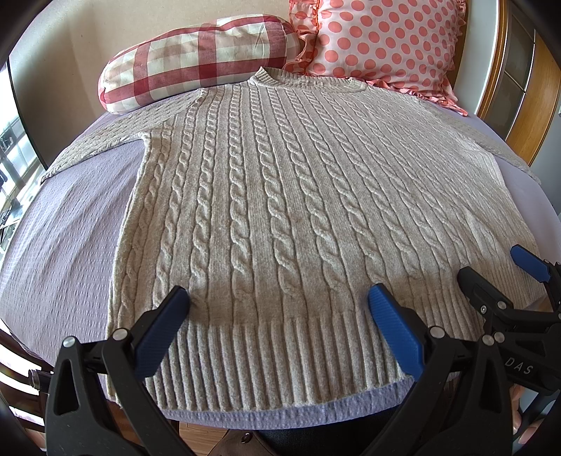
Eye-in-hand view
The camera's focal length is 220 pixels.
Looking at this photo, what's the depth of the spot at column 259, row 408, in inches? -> Approx. 3.0 inches.
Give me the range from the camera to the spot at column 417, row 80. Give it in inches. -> Approx. 14.0 inches.
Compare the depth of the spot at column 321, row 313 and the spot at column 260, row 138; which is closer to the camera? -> The spot at column 321, row 313.
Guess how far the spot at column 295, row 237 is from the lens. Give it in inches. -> Approx. 5.1 inches.
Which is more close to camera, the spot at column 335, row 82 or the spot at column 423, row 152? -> The spot at column 423, row 152.
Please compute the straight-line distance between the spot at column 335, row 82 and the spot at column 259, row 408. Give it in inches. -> Approx. 19.2 inches.
